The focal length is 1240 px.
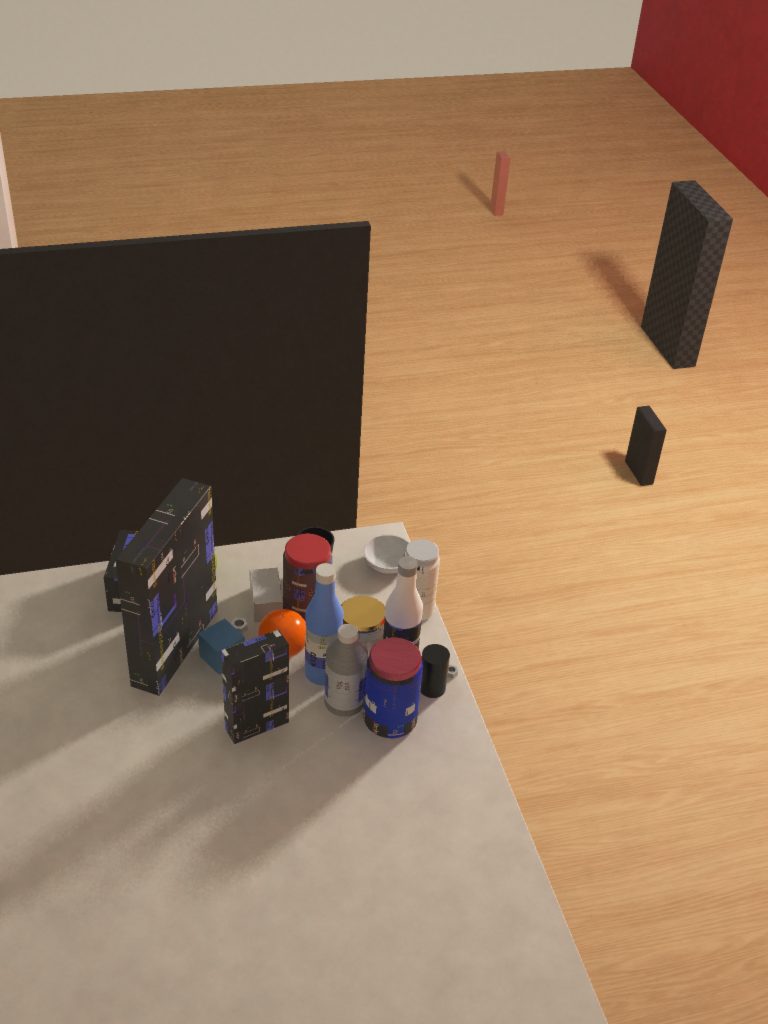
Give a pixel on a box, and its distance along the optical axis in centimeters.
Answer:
(168, 585), 191.0 centimeters

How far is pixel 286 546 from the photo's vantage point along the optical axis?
6.776 feet

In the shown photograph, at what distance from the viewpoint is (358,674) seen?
192.8cm

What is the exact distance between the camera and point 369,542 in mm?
2260

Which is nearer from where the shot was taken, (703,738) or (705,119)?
(703,738)

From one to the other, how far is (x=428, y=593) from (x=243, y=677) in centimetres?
40.4

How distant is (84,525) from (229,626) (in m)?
0.71

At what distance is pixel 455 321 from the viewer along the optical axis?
460.7cm

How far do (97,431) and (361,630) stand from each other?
0.76 m

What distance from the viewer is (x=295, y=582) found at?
6.775ft

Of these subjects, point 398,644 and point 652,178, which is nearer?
point 398,644

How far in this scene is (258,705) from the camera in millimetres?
1902

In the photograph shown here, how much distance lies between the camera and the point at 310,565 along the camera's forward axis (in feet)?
6.69

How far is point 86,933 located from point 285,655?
1.556 ft

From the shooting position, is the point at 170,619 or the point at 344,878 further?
the point at 170,619

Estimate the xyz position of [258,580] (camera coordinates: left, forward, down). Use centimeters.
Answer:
(21.7, 214.6, 11.9)

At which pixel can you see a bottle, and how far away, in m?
(345, 673), 1.918 m

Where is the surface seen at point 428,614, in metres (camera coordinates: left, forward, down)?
(-0.077, 2.147, 0.177)

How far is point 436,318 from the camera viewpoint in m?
4.62
